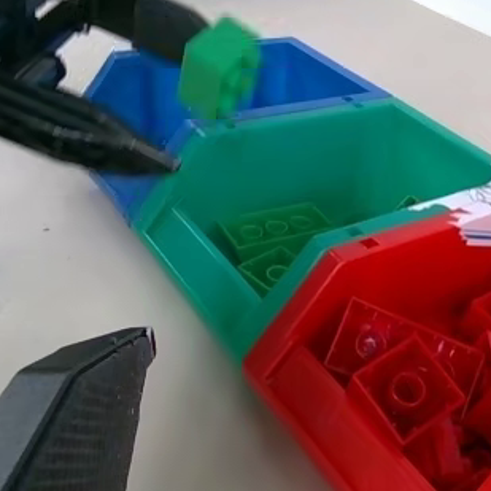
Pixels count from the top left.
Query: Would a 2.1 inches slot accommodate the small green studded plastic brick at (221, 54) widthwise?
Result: Yes
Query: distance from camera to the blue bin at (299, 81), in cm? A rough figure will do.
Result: 45
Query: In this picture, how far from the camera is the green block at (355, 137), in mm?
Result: 380
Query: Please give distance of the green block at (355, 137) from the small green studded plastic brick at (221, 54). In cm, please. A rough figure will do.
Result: 15
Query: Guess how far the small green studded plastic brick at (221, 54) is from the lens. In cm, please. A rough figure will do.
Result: 24
